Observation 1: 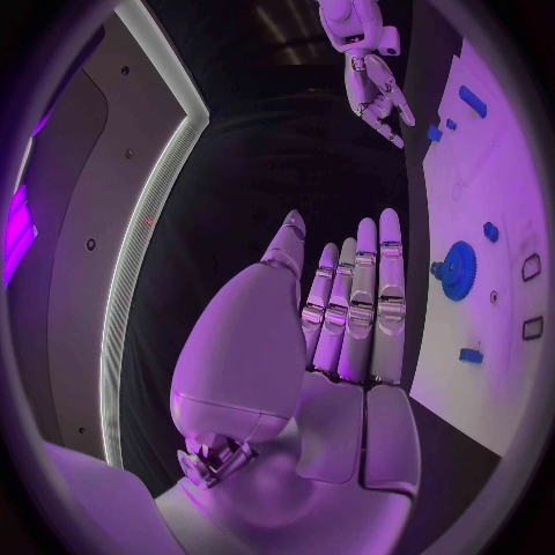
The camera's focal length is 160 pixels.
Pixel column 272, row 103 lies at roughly 87.2 cm from the camera.
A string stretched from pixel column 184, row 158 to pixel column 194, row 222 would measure 71.2 cm.
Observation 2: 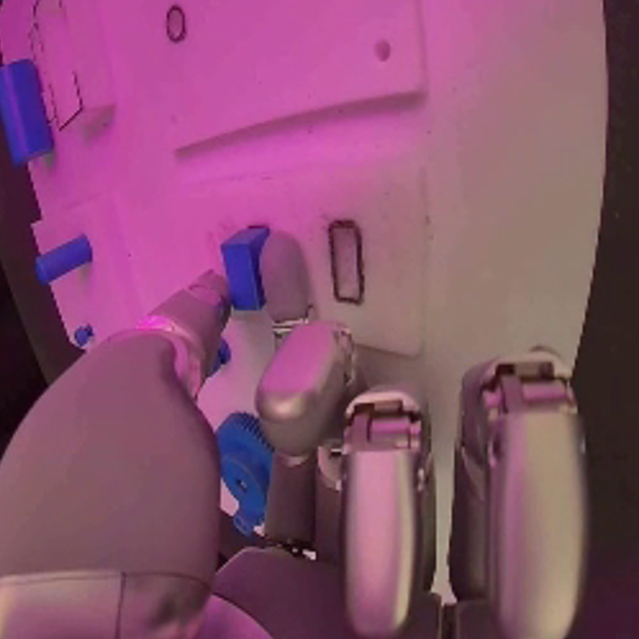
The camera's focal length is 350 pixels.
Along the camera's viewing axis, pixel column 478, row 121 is 9.4 cm out.
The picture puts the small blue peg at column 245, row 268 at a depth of 13.2 cm.
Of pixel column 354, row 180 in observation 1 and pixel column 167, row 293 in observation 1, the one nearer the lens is pixel column 354, row 180 in observation 1.
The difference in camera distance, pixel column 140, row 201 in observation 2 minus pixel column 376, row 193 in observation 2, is 5.7 cm.
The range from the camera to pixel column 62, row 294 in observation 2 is 26.0 cm.
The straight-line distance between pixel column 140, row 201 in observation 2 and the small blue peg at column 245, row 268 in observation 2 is 8.7 cm.
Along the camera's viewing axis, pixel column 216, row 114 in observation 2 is 12.5 cm out.
